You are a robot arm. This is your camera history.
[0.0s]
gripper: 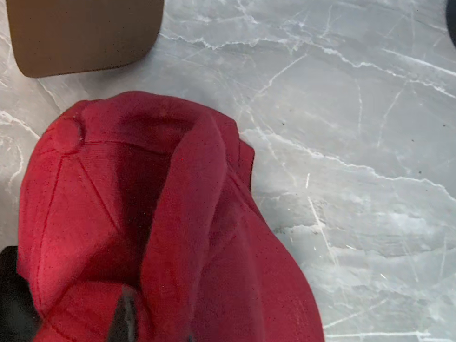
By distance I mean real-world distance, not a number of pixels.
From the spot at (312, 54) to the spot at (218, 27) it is 86 mm.
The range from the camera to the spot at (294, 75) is 295 mm.
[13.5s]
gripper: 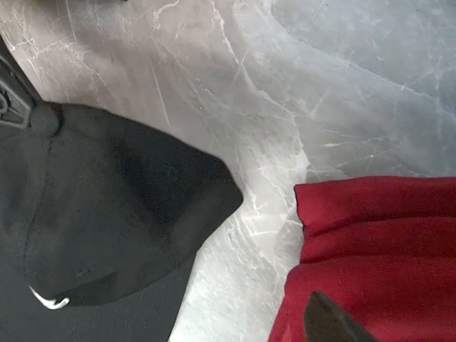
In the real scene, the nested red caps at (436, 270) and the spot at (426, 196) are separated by 54 mm, point to point.
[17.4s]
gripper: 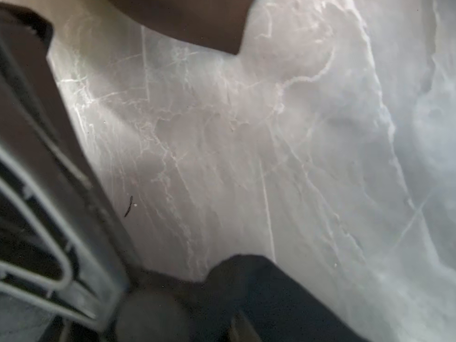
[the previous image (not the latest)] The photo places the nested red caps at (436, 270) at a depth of 169 mm.
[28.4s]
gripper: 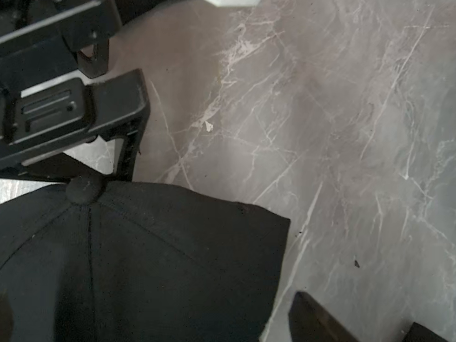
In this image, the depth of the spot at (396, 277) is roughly 266 mm.
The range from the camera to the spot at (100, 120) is 98 mm.
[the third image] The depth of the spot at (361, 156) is 200 mm.
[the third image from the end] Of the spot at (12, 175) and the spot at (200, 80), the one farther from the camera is the spot at (200, 80).
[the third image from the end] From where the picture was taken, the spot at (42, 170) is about 152 mm away.
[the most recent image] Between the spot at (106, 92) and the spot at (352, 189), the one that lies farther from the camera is the spot at (352, 189).
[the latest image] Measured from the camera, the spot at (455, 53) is 310 mm away.
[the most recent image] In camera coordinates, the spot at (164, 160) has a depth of 225 mm.
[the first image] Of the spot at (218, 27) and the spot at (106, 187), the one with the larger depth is the spot at (218, 27).
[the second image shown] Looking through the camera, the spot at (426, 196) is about 210 mm away.
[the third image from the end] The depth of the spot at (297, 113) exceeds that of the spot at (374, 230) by 62 mm.
